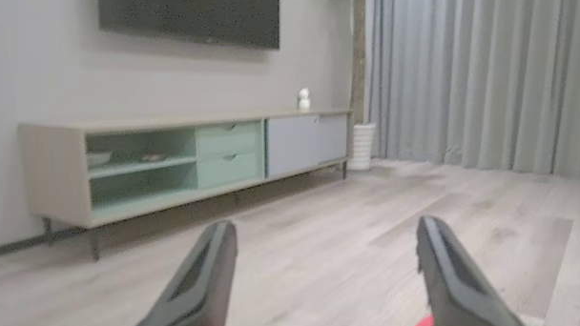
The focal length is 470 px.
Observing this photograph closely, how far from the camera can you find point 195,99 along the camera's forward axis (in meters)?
2.63

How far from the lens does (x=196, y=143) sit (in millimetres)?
2154

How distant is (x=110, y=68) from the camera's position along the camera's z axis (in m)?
2.19

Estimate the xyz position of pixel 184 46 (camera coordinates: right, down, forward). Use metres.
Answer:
(-0.549, -0.611, 2.531)

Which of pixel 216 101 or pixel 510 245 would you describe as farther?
pixel 216 101

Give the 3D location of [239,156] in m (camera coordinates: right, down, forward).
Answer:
(-0.252, -0.030, 2.406)

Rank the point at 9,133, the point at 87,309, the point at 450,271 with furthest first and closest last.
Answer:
1. the point at 9,133
2. the point at 87,309
3. the point at 450,271

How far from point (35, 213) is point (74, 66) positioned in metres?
0.64

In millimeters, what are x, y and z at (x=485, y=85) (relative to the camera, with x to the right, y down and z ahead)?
(1625, -650, 3817)

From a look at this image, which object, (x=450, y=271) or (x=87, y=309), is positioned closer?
(x=450, y=271)

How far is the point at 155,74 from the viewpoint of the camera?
2407mm

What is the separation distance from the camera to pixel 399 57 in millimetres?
4219

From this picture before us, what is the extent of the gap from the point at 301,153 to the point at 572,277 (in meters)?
1.67

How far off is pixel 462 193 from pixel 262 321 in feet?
6.57

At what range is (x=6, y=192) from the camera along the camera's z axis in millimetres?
1878

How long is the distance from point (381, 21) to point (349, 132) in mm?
1448

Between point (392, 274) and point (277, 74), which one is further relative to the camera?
point (277, 74)

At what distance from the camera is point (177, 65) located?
2512 millimetres

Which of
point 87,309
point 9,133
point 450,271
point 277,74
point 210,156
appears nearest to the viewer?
point 450,271

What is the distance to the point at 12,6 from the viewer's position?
184.0cm

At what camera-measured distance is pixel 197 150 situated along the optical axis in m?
2.16

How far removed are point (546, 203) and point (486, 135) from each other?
1321mm

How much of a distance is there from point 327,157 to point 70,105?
1.63 metres
